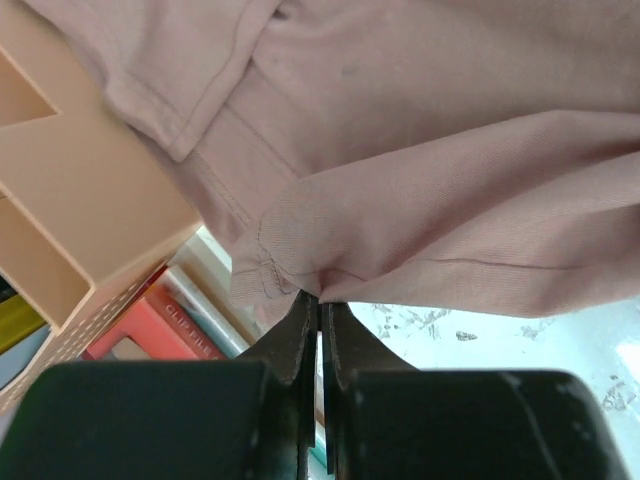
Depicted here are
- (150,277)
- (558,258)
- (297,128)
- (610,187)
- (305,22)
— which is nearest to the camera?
(610,187)

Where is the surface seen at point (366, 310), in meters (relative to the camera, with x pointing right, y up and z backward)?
(0.024, -0.040, -0.229)

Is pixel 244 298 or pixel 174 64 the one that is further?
pixel 174 64

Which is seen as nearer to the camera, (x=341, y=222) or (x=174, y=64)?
(x=341, y=222)

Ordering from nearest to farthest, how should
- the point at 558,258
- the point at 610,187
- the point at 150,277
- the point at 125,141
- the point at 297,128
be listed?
the point at 610,187, the point at 558,258, the point at 297,128, the point at 125,141, the point at 150,277

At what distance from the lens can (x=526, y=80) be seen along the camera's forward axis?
0.464ft

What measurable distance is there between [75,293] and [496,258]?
216 millimetres

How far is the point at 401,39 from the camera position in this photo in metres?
0.150

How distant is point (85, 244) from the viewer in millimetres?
172

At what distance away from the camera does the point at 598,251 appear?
0.439ft

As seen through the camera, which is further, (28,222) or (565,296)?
(28,222)

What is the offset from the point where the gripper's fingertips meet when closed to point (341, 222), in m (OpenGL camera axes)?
(0.007, 0.025, 0.019)

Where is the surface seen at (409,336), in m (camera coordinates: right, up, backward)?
(0.048, -0.054, -0.225)

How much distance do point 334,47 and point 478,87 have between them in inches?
2.36

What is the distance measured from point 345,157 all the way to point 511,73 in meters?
0.076

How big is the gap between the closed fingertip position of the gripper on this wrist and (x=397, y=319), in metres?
0.088

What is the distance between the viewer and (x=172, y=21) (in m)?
0.183

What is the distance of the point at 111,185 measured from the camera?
0.195 meters

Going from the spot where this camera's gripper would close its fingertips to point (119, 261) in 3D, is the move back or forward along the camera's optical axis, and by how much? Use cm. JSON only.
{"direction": "forward", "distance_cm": 3.1}

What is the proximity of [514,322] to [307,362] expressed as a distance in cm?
15.0

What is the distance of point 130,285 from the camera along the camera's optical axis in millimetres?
249

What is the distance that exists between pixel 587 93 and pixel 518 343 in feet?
0.397

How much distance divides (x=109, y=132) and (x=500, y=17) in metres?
0.192

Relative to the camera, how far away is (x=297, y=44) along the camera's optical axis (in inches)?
6.50

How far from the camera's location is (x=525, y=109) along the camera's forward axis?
14.6 cm

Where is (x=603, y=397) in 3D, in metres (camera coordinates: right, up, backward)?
(0.138, -0.078, -0.193)

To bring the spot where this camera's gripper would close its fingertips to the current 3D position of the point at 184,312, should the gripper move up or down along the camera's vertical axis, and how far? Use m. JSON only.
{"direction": "down", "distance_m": 0.026}
